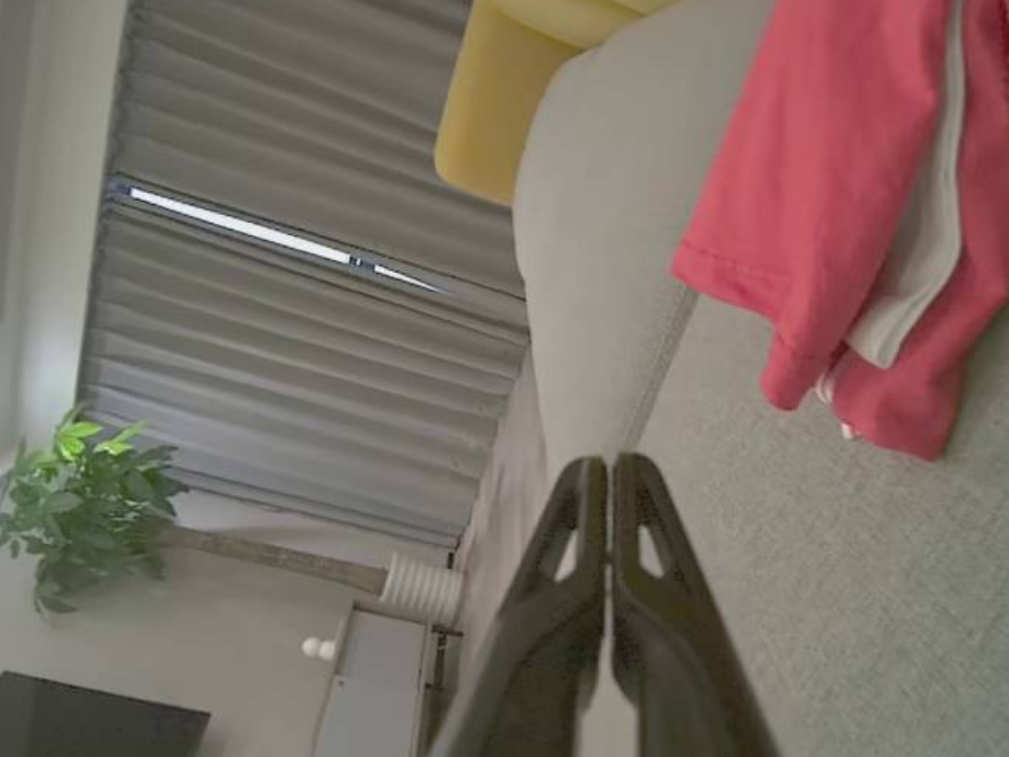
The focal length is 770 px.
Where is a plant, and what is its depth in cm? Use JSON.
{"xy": [86, 510], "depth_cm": 306.9}
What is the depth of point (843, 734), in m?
0.20
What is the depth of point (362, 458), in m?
4.08
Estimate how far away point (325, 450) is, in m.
4.05
